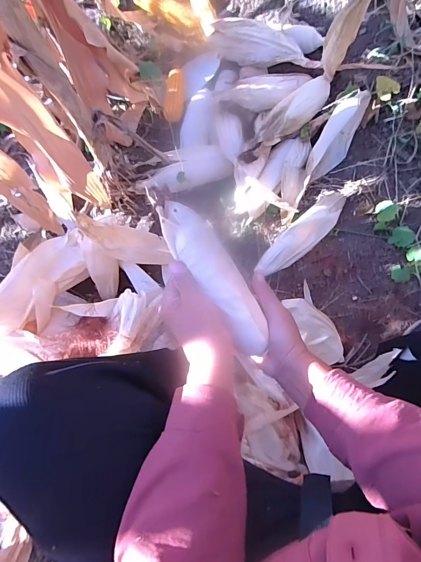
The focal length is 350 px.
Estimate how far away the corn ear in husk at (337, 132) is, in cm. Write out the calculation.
Edges: (361, 91), (311, 183)
Actual size ≈ 22.4 cm
Size in the image = √((361 - 311)² + (183 - 91)²) = 105 px
Depth = focal length · actual size / size in the image = 350 · 22.4 / 105 = 74.7 cm
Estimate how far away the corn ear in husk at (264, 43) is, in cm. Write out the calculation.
Edges: (212, 24), (320, 66)
Actual size ≈ 27.1 cm
Size in the image = √((320 - 212)² + (66 - 24)²) = 116 px
Depth = focal length · actual size / size in the image = 350 · 27.1 / 116 = 81.8 cm
